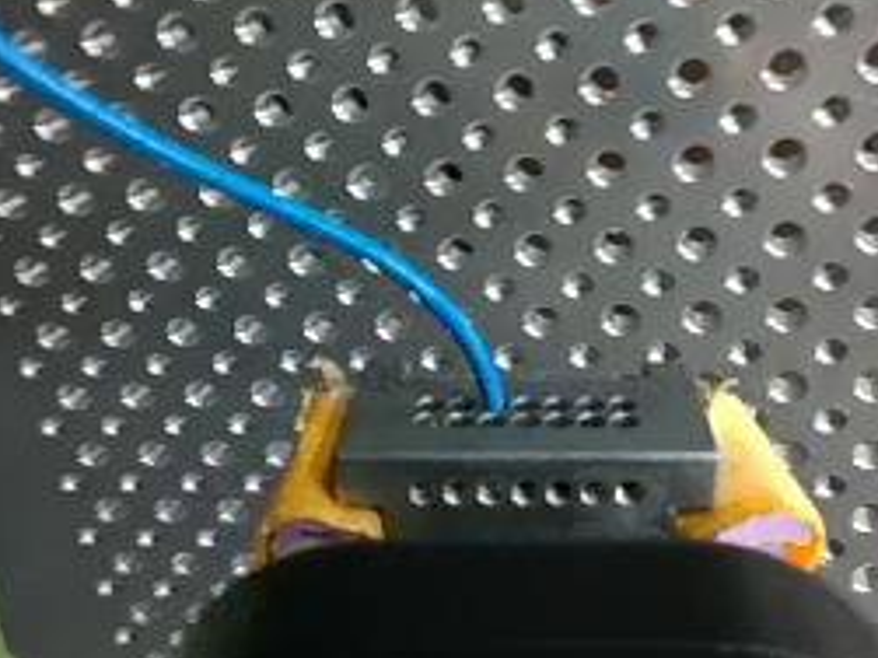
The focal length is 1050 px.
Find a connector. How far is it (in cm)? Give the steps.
Location: (533, 477)
Opposite edges: (337, 453), (715, 453)
Apparent span = 715 − 337 = 378 px
True span ≈ 4.0 cm
Distance = focal length × true span / apparent span = 1050 × 4.0 / 378 = 11.1 cm
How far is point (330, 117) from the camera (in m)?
0.26
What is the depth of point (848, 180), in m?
0.24
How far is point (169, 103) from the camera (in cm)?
26.1
